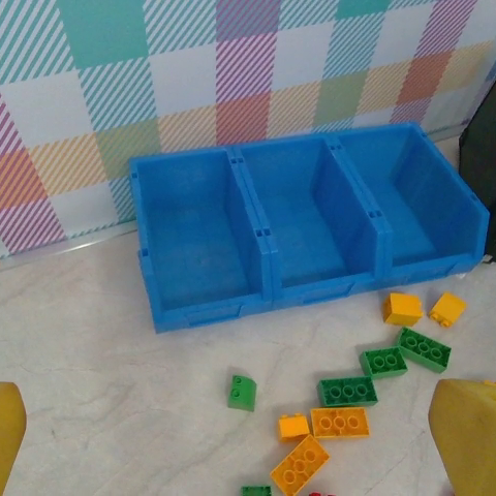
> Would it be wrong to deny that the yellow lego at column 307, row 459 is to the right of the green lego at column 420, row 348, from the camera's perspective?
no
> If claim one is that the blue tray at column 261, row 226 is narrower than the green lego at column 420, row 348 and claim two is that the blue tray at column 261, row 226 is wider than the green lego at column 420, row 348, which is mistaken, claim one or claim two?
claim one
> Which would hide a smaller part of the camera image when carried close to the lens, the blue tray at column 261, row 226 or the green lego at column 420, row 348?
the green lego
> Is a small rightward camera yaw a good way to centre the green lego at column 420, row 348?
yes
